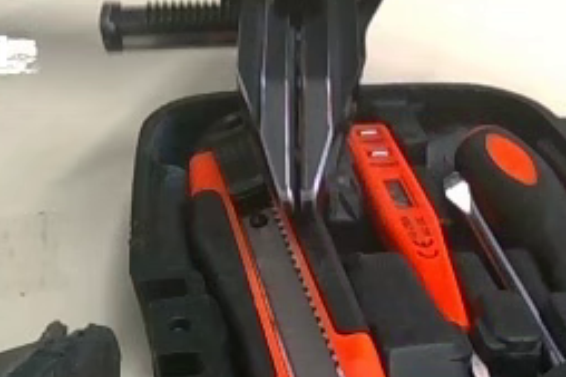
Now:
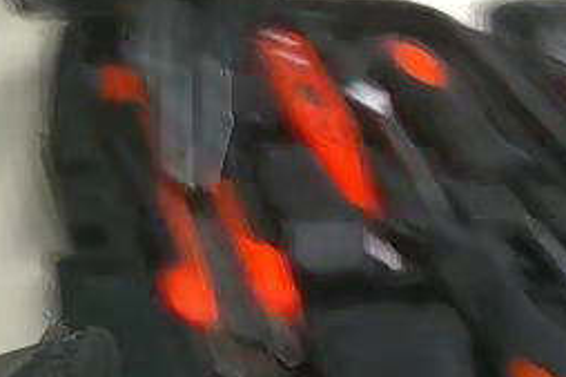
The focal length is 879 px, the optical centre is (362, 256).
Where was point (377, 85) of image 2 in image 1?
[467, 183]
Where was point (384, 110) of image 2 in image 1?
[475, 211]
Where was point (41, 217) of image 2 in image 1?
[127, 323]
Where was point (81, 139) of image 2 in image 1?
[170, 248]
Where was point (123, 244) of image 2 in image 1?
[213, 368]
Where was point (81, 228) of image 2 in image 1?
[171, 352]
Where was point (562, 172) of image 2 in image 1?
out of view
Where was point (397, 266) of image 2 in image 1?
out of view
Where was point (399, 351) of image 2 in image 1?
out of view
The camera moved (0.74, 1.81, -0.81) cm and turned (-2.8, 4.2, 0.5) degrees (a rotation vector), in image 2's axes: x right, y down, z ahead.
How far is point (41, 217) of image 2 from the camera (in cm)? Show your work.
Match in image 1: (127, 323)
Lens distortion: small
Corrected for the turn = (127, 323) rotated by (2.8, -4.2, -0.5) degrees = (58, 283)
Disparity in y = 283 - 217 = 66 px
Pixels from centre = 283 - 256 = 27 px
Depth = (focal length × move down - pixels from centre × move ahead) / disparity = (879 × 1.81 - 27 × (-0.81)) / 66 = (1590.99 - (-21.87)) / 66 = 1612.86 / 66 = 24.4 cm
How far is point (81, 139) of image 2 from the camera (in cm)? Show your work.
Match in image 1: (170, 248)
Lens distortion: small
Corrected for the turn = (170, 248) rotated by (2.8, -4.2, -0.5) degrees = (101, 206)
Disparity in y = 206 - 139 = 67 px
Pixels from centre = 206 - 256 = -50 px
Depth = (focal length × move down - pixels from centre × move ahead) / disparity = (879 × 1.81 - (-50) × (-0.81)) / 67 = (1590.99 - 40.5) / 67 = 1550.49 / 67 = 23.1 cm
